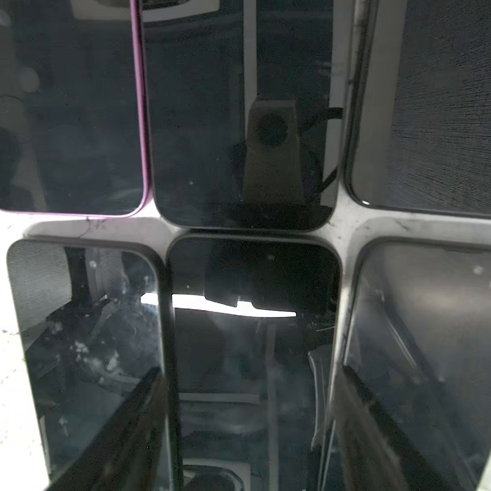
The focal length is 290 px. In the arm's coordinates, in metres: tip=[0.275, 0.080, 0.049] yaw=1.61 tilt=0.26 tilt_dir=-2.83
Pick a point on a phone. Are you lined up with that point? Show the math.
Phone: at (43, 29)
Where the gripper would land: (249, 327)
Error right in the picture ≈ -0.071 m
Error up in the picture ≈ 0.106 m
Picture right, in the arm's axes = (cos(yaw), sin(yaw)) = (cos(1.61), sin(1.61)) = (-0.039, 0.999)
Picture up, in the arm's axes = (-sin(yaw), cos(yaw)) = (-0.999, -0.039)
Move = error right * picture right + error up * picture up = -0.071 * (-0.039, 0.999) + 0.106 * (-0.999, -0.039) = (-0.103, -0.075) m
Goal = tip + move = (0.275, 0.080) + (-0.103, -0.075) = (0.172, 0.005) m
Distance to move = sqrt((-0.103)^2 + (-0.075)^2) = 0.127 m
Lined up (within 0.02 m)? 0.127 >= 0.02, so no
